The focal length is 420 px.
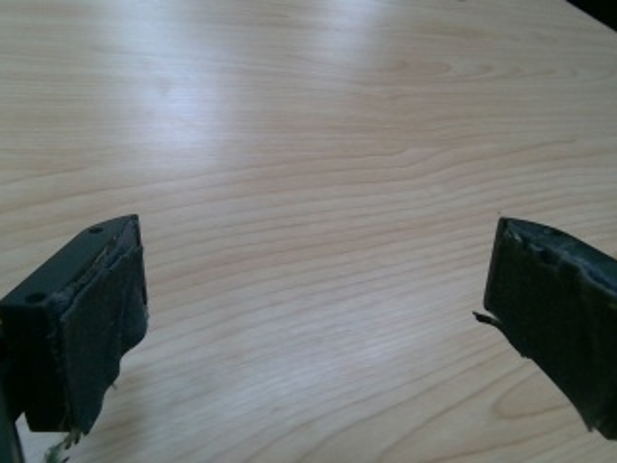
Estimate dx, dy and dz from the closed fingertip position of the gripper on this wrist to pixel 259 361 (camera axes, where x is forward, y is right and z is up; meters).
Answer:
(0.015, -0.016, -0.033)

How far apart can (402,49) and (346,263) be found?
0.761 ft

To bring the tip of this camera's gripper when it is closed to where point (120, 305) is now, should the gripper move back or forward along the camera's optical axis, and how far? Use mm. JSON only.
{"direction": "back", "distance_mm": 33}

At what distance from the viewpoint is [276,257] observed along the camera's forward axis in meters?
0.16

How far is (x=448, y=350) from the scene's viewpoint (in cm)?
15.6

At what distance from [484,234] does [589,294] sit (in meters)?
0.14

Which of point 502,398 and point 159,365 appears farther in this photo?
point 502,398

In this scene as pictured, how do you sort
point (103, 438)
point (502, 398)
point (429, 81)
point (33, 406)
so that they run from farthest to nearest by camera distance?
1. point (429, 81)
2. point (502, 398)
3. point (103, 438)
4. point (33, 406)

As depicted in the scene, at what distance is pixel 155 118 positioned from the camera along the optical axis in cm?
18.9

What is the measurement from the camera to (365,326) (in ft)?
0.49

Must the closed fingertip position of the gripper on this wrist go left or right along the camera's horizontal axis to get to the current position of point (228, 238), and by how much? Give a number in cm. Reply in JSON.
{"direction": "left", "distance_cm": 3.1}

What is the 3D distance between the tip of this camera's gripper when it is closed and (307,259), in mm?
49

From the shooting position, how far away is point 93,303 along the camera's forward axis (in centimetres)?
6.9

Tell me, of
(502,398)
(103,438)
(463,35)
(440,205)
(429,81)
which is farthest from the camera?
(463,35)

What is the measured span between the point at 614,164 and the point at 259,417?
30.7cm

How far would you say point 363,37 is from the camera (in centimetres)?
32.3

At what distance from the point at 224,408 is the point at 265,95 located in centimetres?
16.7

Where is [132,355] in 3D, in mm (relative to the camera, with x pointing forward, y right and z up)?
(117, -51, -36)

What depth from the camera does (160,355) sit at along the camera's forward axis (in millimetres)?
120

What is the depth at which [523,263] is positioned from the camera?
8.9cm

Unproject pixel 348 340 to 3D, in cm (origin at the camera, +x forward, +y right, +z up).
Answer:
(14.4, 1.3, -3.7)

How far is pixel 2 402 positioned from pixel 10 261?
3.70 inches

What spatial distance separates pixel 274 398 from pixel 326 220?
8.0 centimetres

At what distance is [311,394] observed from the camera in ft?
0.42

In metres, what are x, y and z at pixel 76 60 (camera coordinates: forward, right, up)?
(0.199, -0.116, 0.085)

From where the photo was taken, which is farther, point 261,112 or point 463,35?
point 463,35

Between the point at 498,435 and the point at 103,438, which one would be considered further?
the point at 498,435
